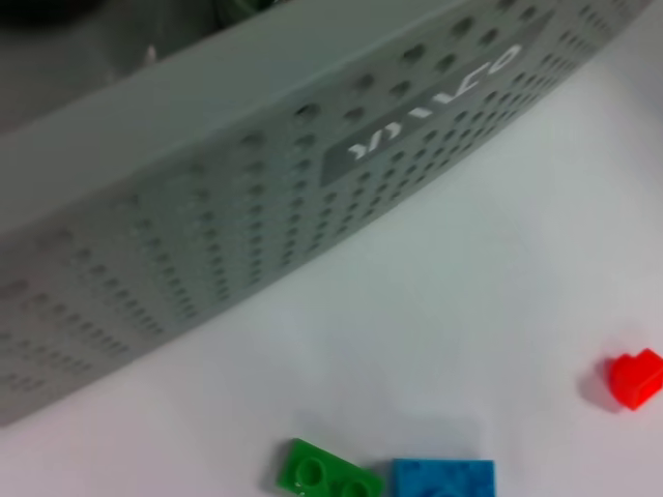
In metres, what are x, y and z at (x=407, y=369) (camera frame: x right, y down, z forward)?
(0.029, 0.041, 0.219)

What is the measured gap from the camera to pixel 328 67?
8.9cm

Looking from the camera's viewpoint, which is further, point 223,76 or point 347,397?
point 347,397

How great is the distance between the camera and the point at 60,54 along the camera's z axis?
0.234m

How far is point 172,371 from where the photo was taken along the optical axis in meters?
0.210

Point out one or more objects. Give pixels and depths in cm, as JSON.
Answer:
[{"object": "bin wall", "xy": [207, 207], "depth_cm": 11.0}, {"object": "green block", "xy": [326, 473], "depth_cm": 19.9}, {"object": "blue block", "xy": [442, 479], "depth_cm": 20.4}]

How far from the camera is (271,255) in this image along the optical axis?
0.544 ft

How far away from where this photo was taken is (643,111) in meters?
0.259

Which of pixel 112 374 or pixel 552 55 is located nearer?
pixel 552 55

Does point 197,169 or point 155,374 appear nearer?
point 197,169

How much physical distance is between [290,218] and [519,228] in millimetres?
124

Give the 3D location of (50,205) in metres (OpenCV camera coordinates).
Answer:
(-0.035, -0.006, 0.082)

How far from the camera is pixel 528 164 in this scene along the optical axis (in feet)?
0.807

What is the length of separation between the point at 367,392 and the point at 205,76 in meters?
0.152

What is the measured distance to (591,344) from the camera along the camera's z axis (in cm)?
23.0

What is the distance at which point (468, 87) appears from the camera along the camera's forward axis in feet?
0.455

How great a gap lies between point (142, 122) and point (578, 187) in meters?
0.203

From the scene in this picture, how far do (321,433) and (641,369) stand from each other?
111 mm
